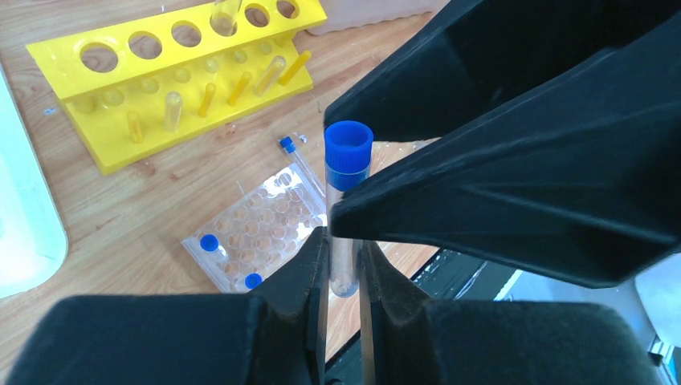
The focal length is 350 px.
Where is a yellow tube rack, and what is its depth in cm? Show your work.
Position in the image: (112, 102)
Edges: (64, 110), (309, 54)
Span in pixels = √((309 - 64)² + (110 - 54)²) = 251 px
Actual span ≈ 21.8 cm
Distance from the camera = focal length × actual span / span in pixels = 350 × 21.8 / 251 = 30.4 cm
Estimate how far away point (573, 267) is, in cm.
9.2
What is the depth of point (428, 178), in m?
0.077
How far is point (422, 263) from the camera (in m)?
0.468
